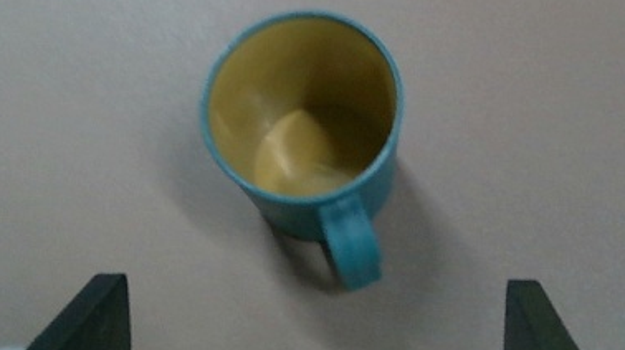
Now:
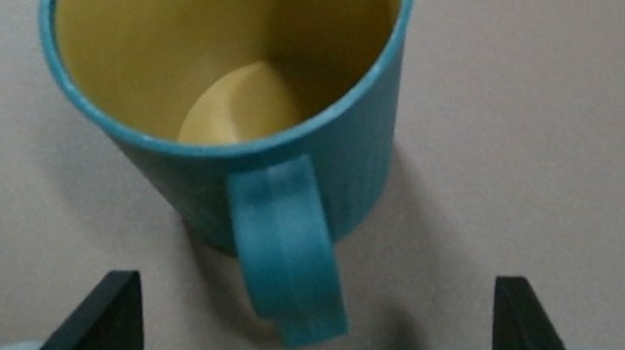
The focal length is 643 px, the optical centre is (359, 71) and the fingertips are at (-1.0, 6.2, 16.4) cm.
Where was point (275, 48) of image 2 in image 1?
[308, 101]
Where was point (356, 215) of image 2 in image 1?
[377, 206]
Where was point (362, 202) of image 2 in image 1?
[381, 199]
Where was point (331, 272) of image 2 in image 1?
[377, 252]
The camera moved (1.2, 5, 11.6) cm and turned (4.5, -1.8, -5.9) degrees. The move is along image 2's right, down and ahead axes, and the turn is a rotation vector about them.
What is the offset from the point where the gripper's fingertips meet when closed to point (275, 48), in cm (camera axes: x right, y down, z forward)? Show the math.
Same point in image 1: (308, 101)
Lens distortion: small
Corrected for the turn = (308, 101) rotated by (-4.5, 1.8, 5.9) degrees = (323, 147)
Disparity in y = 147 − 48 = 99 px
Pixels from centre = 147 − 71 = 76 px
Depth = (focal length × move down − pixels from centre × move ahead) ÷ disparity = (643 × 5 − 76 × 11.6) ÷ 99 = (3215 − 881.6) ÷ 99 = 2333.4 ÷ 99 = 23.6 cm
Right of the camera = (x − centre x) × depth ÷ focal length = (275 − 359) × 23.6 ÷ 643 = -3.1 cm
Down from the camera = (y − centre y) × depth ÷ focal length = (48 − 71) × 23.6 ÷ 643 = -0.8 cm
From the fingertips = (right, down, depth) − fingertips = (-3.1, -0.8, 23.6) − (-1.0, 6.2, 16.4) = (-2.1, -7.0, 7.2) cm
Is that point where the fingertips would close? no
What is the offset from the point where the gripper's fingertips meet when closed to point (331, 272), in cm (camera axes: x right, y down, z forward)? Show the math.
Same point in image 1: (377, 252)
Lens distortion: small
Corrected for the turn = (377, 252) rotated by (-4.5, 1.8, 5.9) degrees = (376, 310)
Disparity in x = 376 − 331 = 45 px
Pixels from centre = 376 − 359 = 17 px
Depth = (focal length × move right − pixels from centre × move ahead) ÷ disparity = (643 × 1.2 − 17 × 11.6) ÷ 45 = (771.6 − 197.2) ÷ 45 = 574.4 ÷ 45 = 12.8 cm
Right of the camera = (x − centre x) × depth ÷ focal length = (331 − 359) × 12.8 ÷ 643 = -0.6 cm
Down from the camera = (y − centre y) × depth ÷ focal length = (272 − 71) × 12.8 ÷ 643 = 4.0 cm
From the fingertips = (right, down, depth) − fingertips = (-0.6, 4.0, 12.8) − (-1.0, 6.2, 16.4) = (0.4, -2.2, -3.6) cm
Is that point where the fingertips would close? no
